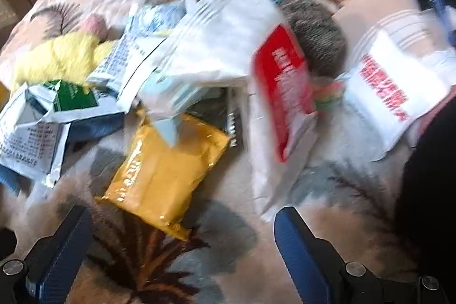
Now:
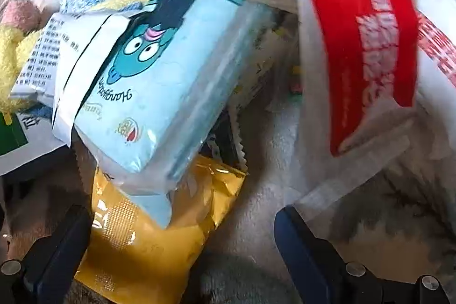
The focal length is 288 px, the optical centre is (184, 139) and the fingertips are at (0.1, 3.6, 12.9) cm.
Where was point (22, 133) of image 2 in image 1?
[95, 100]
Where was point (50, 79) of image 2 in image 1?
[120, 72]
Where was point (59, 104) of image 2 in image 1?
[124, 90]
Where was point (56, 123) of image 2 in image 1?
[119, 100]
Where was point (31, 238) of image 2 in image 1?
[75, 180]
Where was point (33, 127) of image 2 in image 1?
[103, 98]
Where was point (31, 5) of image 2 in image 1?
[104, 22]
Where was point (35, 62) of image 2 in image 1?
[111, 60]
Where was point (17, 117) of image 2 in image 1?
[92, 91]
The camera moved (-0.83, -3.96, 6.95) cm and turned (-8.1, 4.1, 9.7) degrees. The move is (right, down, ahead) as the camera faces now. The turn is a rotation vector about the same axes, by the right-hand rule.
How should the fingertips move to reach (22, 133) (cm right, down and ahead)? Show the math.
Same point in image 1: (95, 100)
Lens distortion: noticeable, but triangulation still works here
Without the rotation = (95, 100) rotated by (8.1, -4.1, -9.7) degrees = (60, 74)
Shift in y = 74 − 133 = -59 px
Pixels from centre = 74 − 139 = -65 px
Depth = (focal length × move down − pixels from centre × move ahead) ÷ shift = (288 × (-3.96) − (-65) × 6.95) ÷ (-59) = (-1140.48 − (-451.75)) ÷ (-59) = -688.73 ÷ (-59) = 11.7 cm
Right of the camera ≈ -7.4 cm
Down from the camera ≈ -0.3 cm
Offset = (right, down, depth) − fingertips = (-7.4, -0.3, 11.7) − (0.1, 3.6, 12.9) = (-7.5, -3.9, -1.2) cm
If I closed now, would that point be between the fingertips? no
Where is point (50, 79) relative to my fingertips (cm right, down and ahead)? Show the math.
Same point in image 1: (120, 72)
Lens distortion: too large to triangulate
Depth by eye ≈ 12.7 cm
Right of the camera ≈ -6.5 cm
Down from the camera ≈ -2.9 cm
Offset = (right, down, depth) − fingertips = (-6.5, -2.9, 12.7) − (0.1, 3.6, 12.9) = (-6.6, -6.5, -0.2) cm
If I closed now, would that point be between the fingertips? no
